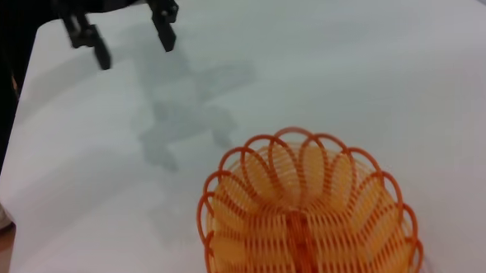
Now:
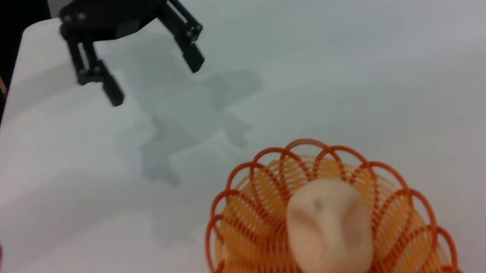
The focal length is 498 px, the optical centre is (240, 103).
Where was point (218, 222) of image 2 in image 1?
[209, 198]
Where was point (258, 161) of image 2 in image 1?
[249, 146]
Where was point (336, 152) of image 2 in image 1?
[319, 139]
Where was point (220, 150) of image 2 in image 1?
[217, 139]
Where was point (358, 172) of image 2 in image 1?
[339, 158]
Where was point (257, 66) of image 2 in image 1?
[254, 64]
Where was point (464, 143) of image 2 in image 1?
[441, 136]
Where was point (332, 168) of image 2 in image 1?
[316, 154]
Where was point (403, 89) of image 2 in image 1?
[390, 87]
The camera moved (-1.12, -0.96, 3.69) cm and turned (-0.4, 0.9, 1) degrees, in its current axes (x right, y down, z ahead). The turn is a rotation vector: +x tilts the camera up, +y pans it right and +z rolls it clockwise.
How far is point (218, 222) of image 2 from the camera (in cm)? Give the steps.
Match in image 1: (209, 198)
Lens distortion: small
Without the rotation = (209, 198) rotated by (0.4, -0.9, -1) degrees = (203, 195)
Parallax in y = 195 − 222 = -27 px
Pixels from centre = 195 − 103 = 92 px
Depth = (focal length × move down − pixels from centre × move ahead) ÷ parallax = (498 × (-0.96) − 92 × 3.69) ÷ (-27) = (-478.08 − 339.48) ÷ (-27) = -817.56 ÷ (-27) = 30.3 cm
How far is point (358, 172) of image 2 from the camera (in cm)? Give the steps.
Match in image 1: (339, 158)
Lens distortion: small
Without the rotation = (339, 158) rotated by (0.4, -0.9, -1) degrees = (332, 153)
Parallax in x = 332 − 358 = -26 px
Pixels from centre = 332 − 240 = 92 px
Depth = (focal length × move right − pixels from centre × move ahead) ÷ parallax = (498 × (-1.12) − 92 × 3.69) ÷ (-26) = (-557.76 − 339.48) ÷ (-26) = -897.24 ÷ (-26) = 34.5 cm
